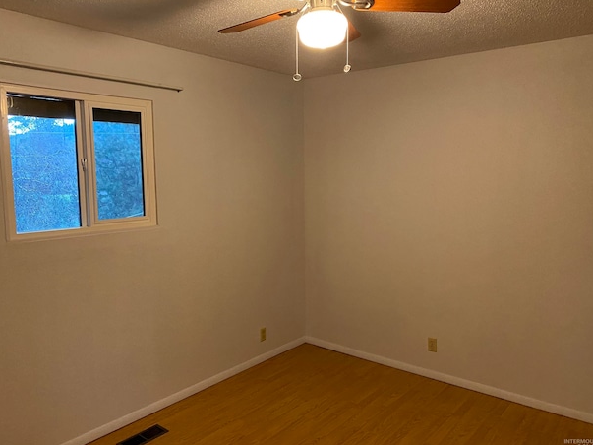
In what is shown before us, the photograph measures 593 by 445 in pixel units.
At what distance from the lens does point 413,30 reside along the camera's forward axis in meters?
2.64

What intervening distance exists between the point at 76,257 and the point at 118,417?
42.4 inches

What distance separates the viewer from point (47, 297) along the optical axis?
2.55 metres

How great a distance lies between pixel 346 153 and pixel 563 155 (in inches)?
63.7

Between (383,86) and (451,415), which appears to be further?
(383,86)

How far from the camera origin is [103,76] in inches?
106

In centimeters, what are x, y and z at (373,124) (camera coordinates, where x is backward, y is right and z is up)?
(-371, 62, 79)

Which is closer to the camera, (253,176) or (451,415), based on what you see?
(451,415)

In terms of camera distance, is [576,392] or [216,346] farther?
[216,346]

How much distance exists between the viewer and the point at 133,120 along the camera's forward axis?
292 cm

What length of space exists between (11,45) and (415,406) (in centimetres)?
325

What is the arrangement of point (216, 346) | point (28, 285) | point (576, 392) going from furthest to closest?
1. point (216, 346)
2. point (576, 392)
3. point (28, 285)

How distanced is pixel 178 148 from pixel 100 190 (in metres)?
0.61

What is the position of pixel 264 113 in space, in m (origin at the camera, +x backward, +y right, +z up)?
(-3.75, -0.27, 0.89)

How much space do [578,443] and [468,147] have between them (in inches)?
77.7

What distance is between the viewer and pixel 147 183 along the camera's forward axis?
3.00m

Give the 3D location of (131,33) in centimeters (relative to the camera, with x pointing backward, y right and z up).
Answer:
(-274, -98, 112)

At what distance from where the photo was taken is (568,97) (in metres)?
2.84

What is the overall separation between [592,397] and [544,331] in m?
0.47

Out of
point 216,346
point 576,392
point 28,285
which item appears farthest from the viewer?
point 216,346

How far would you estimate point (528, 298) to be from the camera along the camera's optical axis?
308 cm

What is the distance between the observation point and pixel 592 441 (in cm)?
272

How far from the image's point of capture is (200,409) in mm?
3136
